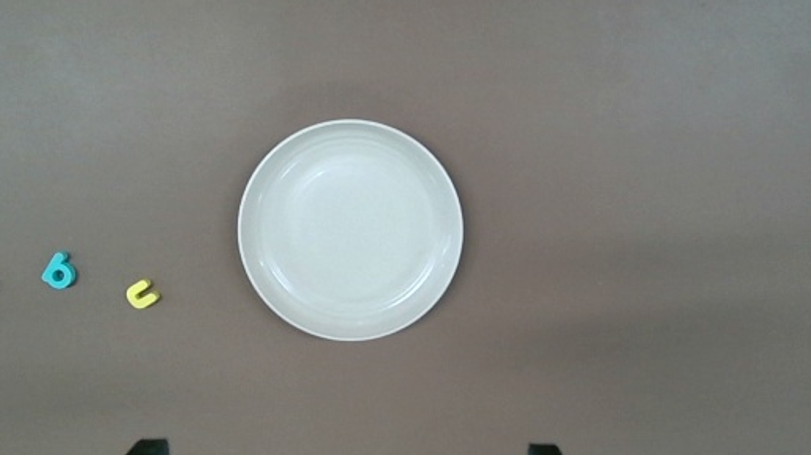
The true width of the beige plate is 20.0 cm.
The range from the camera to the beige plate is 55.5 cm.
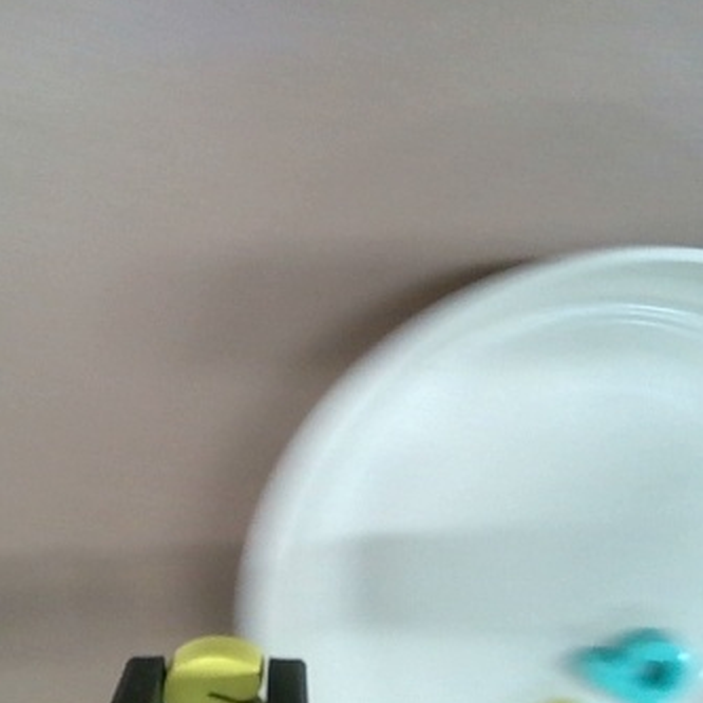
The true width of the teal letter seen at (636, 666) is 3.0 cm.
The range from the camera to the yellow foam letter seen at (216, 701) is 14.7 cm.
